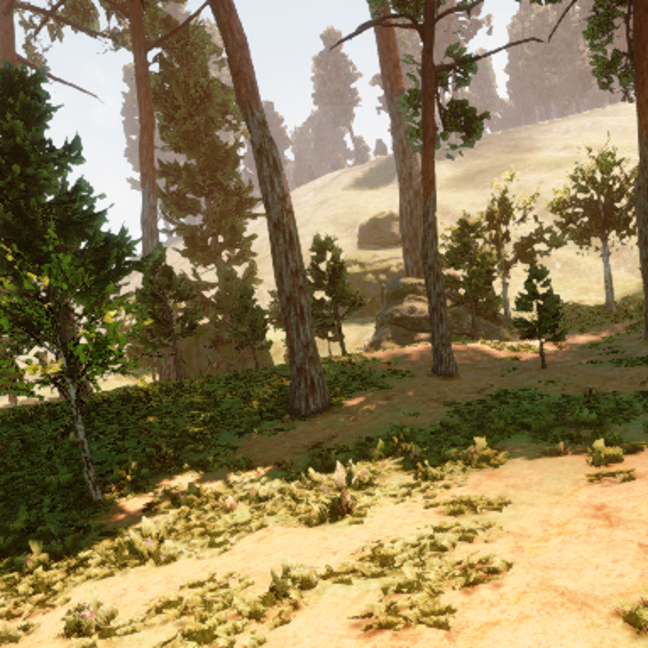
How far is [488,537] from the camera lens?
6.44m

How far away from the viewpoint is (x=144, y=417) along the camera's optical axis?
16.7 metres

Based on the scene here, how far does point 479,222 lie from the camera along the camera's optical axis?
90.1ft

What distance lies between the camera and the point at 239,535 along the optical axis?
29.1 feet

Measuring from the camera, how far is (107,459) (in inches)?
563

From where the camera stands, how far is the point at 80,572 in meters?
8.62

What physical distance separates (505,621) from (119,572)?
6419mm

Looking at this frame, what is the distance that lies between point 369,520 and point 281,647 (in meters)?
3.73

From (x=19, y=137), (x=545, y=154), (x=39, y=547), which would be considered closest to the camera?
(x=39, y=547)

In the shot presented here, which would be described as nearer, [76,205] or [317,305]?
[76,205]

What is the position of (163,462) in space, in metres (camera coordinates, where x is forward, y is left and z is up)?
(13.40, 4.09, -3.59)

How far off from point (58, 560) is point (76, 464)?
533 cm

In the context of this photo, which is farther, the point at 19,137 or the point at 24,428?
the point at 24,428

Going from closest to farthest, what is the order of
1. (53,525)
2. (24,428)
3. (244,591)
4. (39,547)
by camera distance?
(244,591) → (39,547) → (53,525) → (24,428)

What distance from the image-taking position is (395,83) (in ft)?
110

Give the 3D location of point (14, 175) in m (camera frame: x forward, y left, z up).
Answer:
(15.92, 8.66, 4.00)

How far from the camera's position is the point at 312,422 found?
15.1 meters

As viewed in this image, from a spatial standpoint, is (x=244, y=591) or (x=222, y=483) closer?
(x=244, y=591)

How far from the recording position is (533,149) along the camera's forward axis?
7611 cm

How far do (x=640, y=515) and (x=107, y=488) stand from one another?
1081cm

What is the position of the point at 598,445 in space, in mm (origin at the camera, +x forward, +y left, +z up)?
(9096, -4718, -2143)

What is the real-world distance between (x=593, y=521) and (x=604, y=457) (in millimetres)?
2939

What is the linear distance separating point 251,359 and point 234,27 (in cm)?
2121
